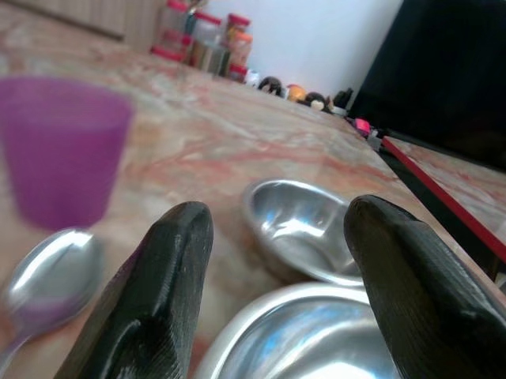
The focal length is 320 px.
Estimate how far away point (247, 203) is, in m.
0.236
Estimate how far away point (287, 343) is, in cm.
15.6
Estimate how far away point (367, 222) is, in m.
0.090
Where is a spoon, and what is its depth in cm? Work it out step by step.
Pixel: (50, 276)
Endpoints: (16, 268), (62, 324)
Apparent size = sqrt((62 - 16)**2 + (324 - 268)**2) = 72 px
Actual size ~ 3.5 cm
Distance from the camera = focal length * actual size / apparent size = 320 * 3.5 / 72 = 15.6 cm
